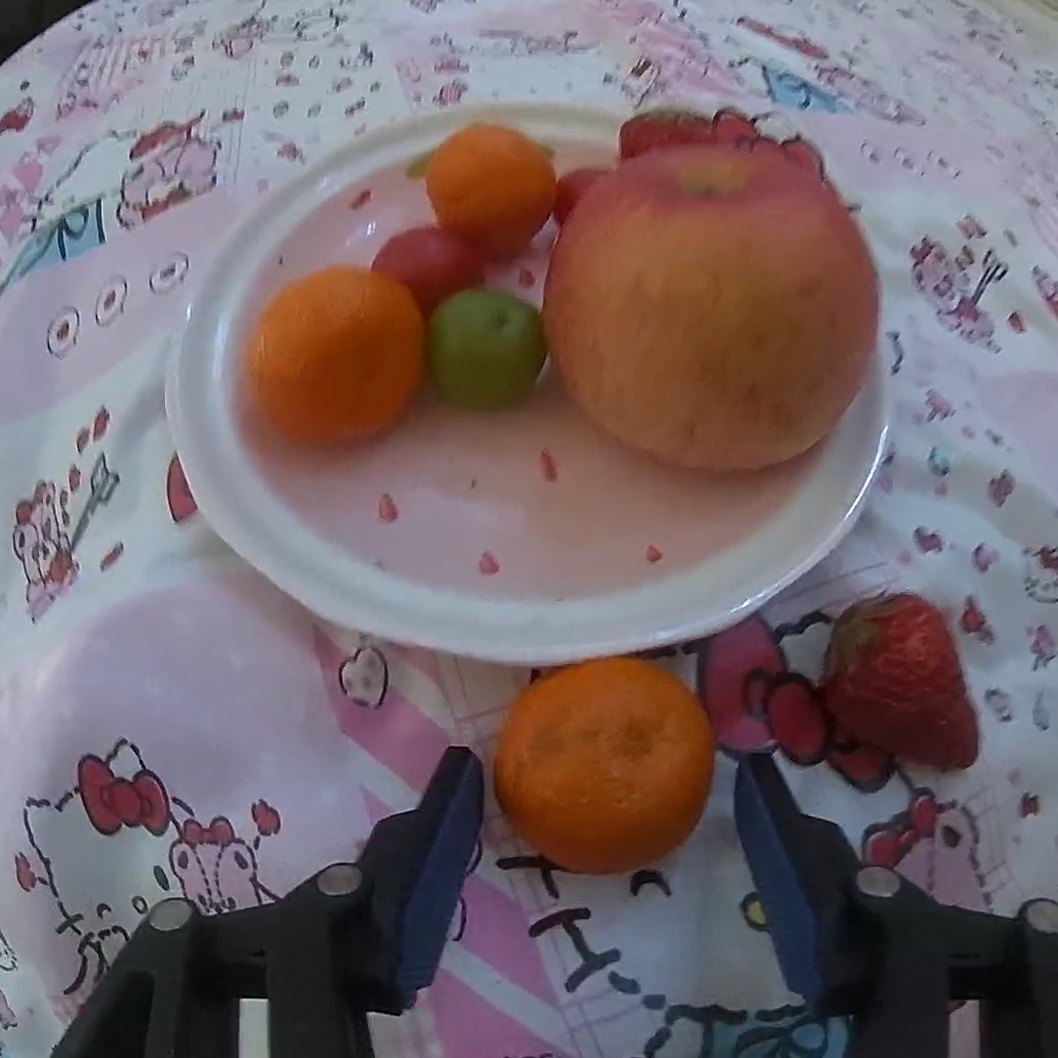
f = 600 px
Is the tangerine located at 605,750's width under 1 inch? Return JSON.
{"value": false}

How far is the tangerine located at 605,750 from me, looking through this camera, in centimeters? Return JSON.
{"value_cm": 10.2}

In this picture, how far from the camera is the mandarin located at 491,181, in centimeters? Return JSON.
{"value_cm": 13.4}

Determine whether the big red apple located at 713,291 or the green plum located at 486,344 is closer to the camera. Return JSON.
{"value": "big red apple"}

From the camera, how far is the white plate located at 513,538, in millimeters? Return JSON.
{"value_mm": 142}

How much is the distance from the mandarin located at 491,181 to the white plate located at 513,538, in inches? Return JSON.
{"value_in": 4.1}

